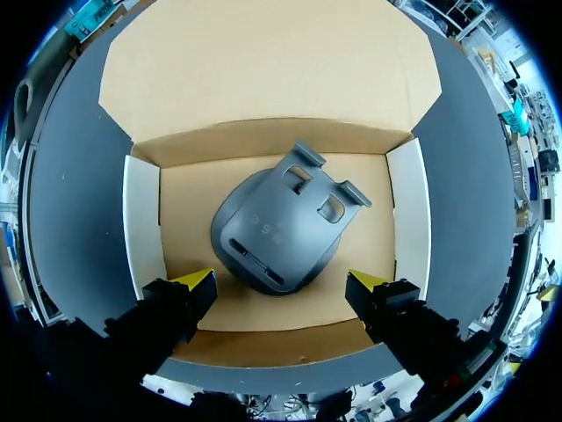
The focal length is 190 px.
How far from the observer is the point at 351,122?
3.63 inches

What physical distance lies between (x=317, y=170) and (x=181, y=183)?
9.5 cm

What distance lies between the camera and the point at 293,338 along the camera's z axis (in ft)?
0.368

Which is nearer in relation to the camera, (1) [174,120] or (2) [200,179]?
(1) [174,120]

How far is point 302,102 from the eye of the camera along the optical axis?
0.277ft

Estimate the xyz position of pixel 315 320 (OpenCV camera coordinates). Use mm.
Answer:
(25, 88, 122)

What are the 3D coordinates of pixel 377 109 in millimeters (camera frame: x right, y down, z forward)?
(55, -56, 87)

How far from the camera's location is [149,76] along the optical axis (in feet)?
0.222

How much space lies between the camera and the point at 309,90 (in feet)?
0.269

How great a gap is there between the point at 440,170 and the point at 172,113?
0.229m

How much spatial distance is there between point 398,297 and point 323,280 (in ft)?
0.232

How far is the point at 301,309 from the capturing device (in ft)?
0.399

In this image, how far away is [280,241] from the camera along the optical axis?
0.336ft

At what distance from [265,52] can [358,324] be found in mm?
194

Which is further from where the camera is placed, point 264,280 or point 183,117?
point 264,280

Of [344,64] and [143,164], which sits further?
[143,164]

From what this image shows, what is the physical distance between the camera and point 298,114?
8.7 cm

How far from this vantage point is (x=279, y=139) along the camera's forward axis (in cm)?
10.7

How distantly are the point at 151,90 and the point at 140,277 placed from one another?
4.54 inches

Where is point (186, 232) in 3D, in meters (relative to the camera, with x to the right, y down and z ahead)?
(-0.068, 0.018, 0.119)

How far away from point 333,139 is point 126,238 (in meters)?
0.146
